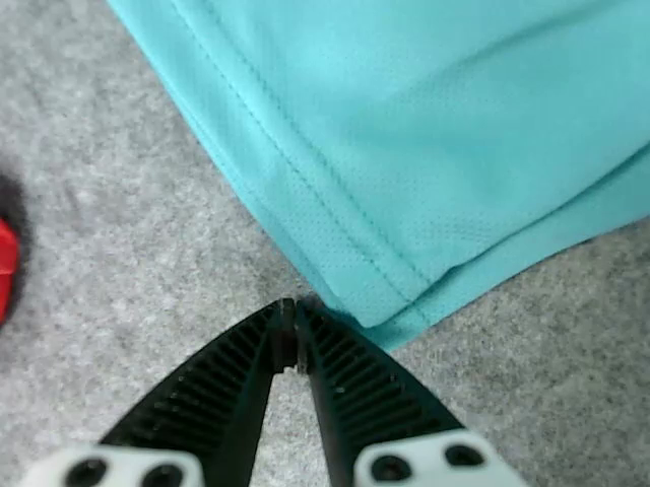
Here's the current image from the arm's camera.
[INFO] point <433, 365> camera range: 5 inches
[INFO] point-to-point distance point <106, 417>–point <460, 138>: 5 inches
[INFO] est. distance point <39, 321> to point <325, 309>: 3 inches
[INFO] point <433, 365>–point <215, 256> distance: 3 inches
[INFO] point <563, 420> depth value: 5 inches
[INFO] point <39, 321> depth estimate: 5 inches
[INFO] point <325, 309> camera range: 5 inches
